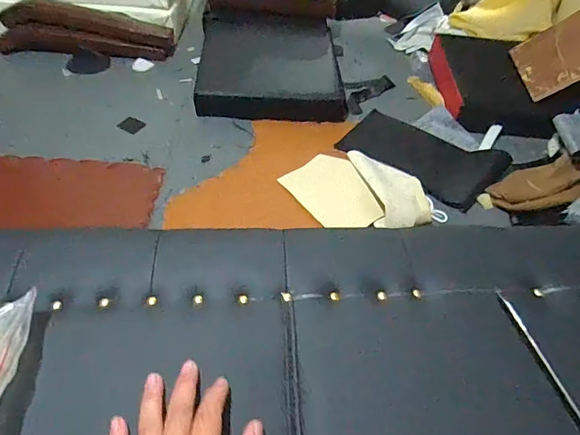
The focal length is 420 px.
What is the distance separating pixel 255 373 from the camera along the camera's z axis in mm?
401

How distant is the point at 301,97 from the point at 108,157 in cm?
62.0

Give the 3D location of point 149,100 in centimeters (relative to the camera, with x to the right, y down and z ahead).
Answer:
(-45.6, -38.1, 136.0)

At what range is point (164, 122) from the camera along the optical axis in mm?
1285

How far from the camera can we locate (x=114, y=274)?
0.47m

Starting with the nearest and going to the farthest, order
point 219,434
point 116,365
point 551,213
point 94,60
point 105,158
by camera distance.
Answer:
point 219,434, point 116,365, point 551,213, point 105,158, point 94,60

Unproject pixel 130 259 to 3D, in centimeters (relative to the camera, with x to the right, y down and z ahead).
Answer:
(-18.4, 4.8, 48.2)

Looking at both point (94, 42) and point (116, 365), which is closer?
point (116, 365)

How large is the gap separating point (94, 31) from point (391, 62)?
42.99 inches

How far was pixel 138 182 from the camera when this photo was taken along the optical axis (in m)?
1.11

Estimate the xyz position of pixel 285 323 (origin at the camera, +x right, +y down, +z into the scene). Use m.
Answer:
(-0.005, 0.109, 0.430)

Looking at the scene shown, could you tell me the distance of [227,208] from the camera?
3.531 ft

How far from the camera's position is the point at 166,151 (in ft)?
3.94

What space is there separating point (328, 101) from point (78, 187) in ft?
2.56

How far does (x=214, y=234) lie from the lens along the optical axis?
1.645ft

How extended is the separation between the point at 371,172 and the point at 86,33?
117.2 cm

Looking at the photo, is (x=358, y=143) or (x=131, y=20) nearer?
(x=358, y=143)

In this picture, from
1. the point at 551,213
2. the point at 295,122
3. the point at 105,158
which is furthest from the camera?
the point at 295,122

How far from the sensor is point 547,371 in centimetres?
40.1

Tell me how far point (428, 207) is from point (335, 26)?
3.088 ft

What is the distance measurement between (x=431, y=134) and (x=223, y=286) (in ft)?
3.33

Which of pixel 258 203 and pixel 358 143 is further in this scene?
pixel 358 143

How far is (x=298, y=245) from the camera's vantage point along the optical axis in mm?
486
